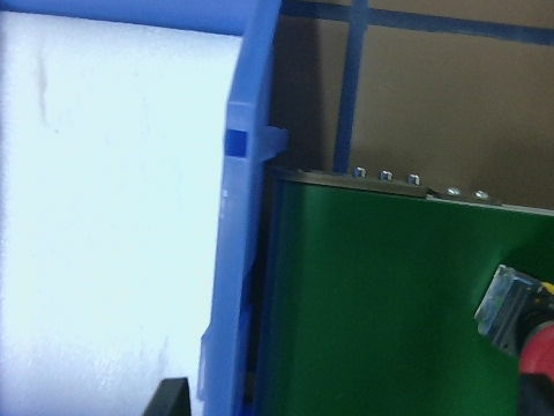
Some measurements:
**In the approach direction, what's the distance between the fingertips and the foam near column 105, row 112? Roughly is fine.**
About 0.17 m

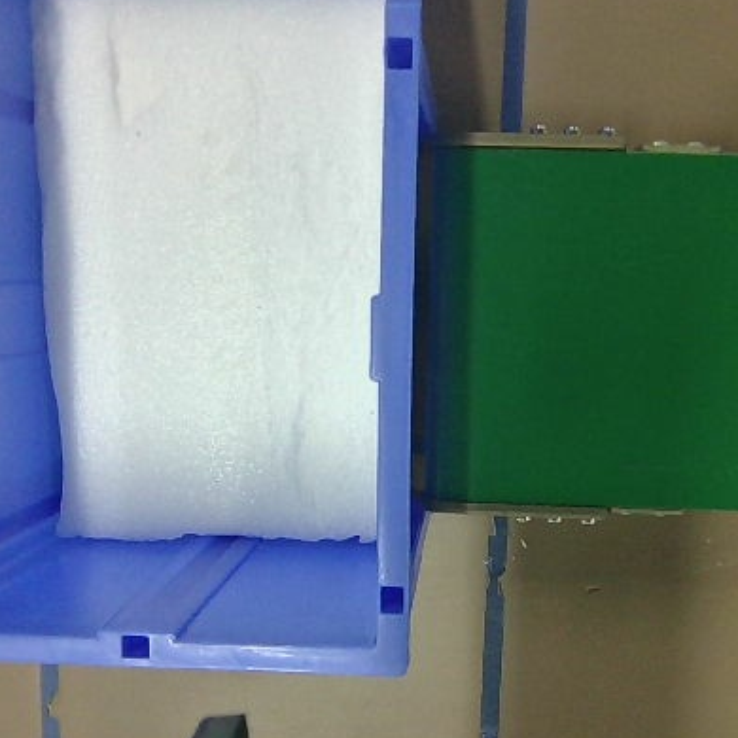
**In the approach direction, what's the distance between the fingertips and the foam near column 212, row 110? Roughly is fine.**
About 0.25 m

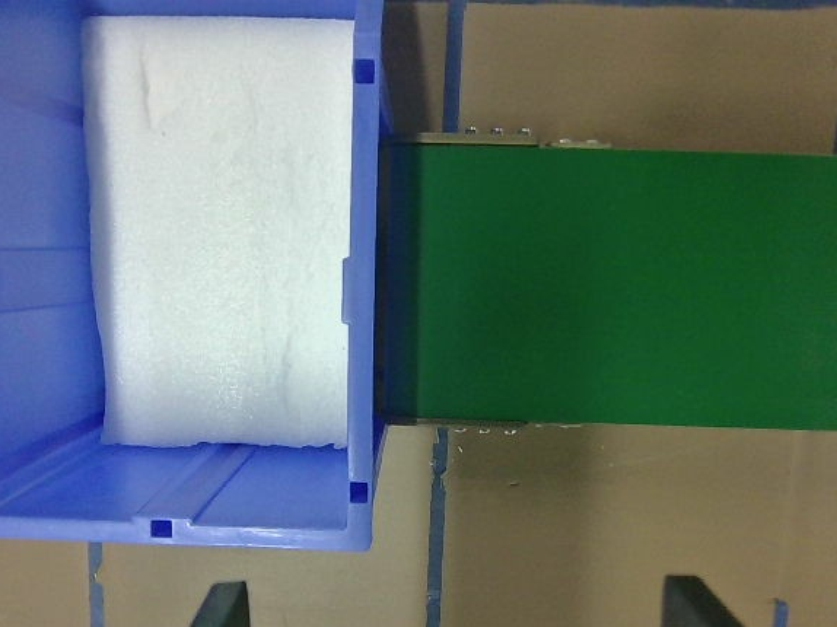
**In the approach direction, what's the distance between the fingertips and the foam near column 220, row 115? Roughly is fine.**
About 0.25 m

